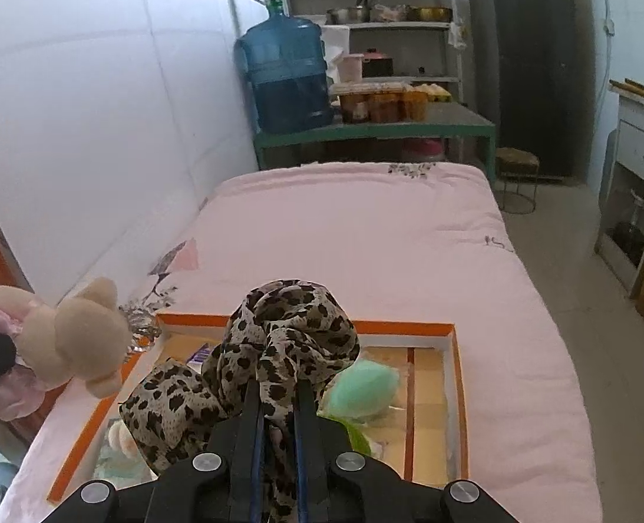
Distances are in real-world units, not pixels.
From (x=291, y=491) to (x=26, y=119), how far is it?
438 mm

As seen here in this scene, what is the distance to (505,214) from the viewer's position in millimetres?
1660

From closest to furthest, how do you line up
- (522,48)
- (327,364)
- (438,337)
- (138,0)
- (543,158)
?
(327,364) < (438,337) < (138,0) < (522,48) < (543,158)

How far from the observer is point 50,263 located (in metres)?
0.330

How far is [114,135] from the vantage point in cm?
45.3

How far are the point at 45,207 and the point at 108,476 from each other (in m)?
0.302

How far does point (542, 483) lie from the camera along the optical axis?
196mm

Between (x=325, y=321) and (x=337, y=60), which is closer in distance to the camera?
(x=325, y=321)

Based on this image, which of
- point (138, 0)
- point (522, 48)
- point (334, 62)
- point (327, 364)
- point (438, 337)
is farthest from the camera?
point (522, 48)

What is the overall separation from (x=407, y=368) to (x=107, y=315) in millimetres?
245

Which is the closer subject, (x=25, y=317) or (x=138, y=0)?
(x=25, y=317)

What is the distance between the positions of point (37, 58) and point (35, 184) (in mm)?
165

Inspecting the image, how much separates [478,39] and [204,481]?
242.7 cm

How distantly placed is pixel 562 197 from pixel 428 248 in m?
1.908

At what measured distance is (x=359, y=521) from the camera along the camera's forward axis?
0.061 meters

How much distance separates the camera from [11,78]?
0.249 meters

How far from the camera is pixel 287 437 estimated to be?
95mm

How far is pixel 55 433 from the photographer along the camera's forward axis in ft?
0.865

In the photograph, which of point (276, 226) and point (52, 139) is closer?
point (52, 139)

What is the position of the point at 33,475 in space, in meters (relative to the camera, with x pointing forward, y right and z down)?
(0.217, -0.271, 0.199)

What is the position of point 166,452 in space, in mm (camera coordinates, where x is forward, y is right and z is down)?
(104, -53, 65)

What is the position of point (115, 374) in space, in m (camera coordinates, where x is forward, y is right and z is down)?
(0.151, -0.101, 0.055)

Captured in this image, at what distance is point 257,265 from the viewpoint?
1.560ft
